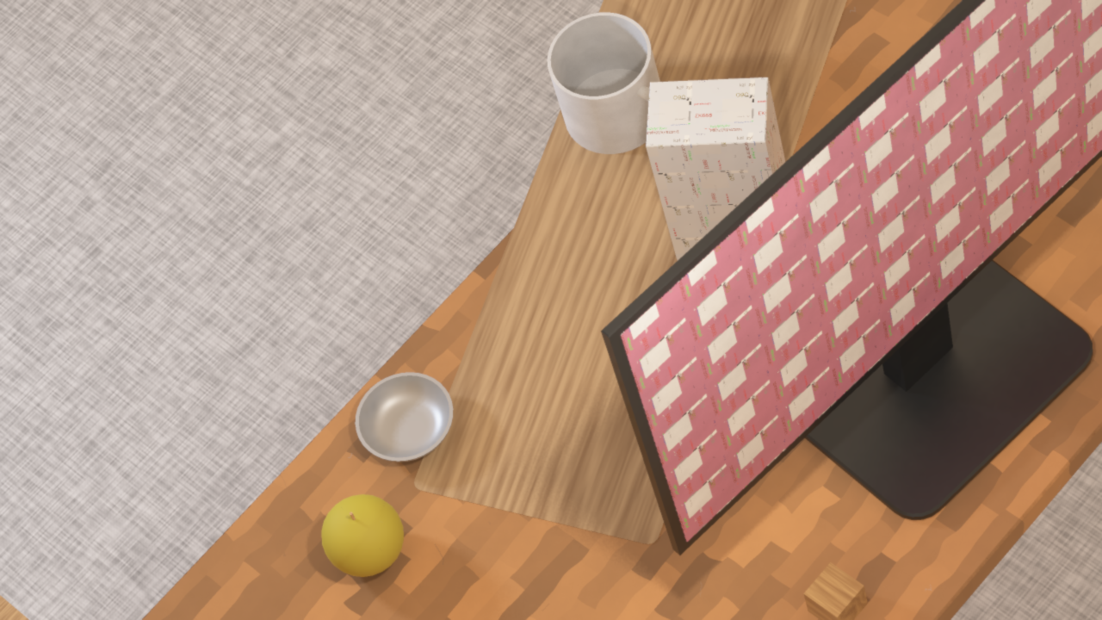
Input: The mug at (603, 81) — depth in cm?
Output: 265 cm.
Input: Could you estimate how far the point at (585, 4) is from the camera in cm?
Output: 346 cm.
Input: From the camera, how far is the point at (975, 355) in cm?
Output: 244 cm.
